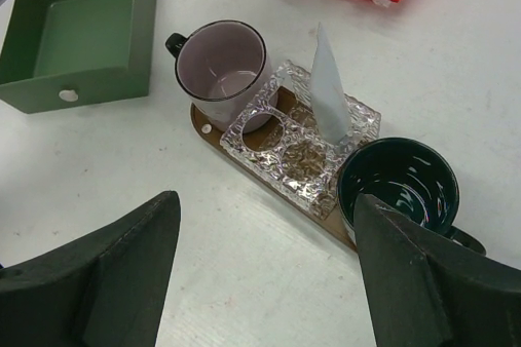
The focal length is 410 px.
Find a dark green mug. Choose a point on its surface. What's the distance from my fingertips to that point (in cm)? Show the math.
Where the fingertips would meet: pixel (265, 202), depth ≈ 14.9 cm
Dark green mug: pixel (399, 185), depth ≈ 37.0 cm
Forward = object depth - fingertip depth = 37.0 - 14.9 = 22.1 cm
Right of the fingertips ≈ 11.8 cm
Down from the fingertips ≈ 1.2 cm
Distance = √(forward² + right² + down²) = √(22.1² + 11.8² + 1.2²) = 25.1 cm
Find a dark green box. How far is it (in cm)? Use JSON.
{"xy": [75, 34], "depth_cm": 58.2}
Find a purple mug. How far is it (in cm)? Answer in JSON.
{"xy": [219, 61], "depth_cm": 43.5}
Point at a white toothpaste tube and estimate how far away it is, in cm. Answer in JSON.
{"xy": [329, 91], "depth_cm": 28.6}
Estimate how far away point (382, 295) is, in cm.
11.3
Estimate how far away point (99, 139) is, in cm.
50.8
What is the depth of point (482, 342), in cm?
6.0
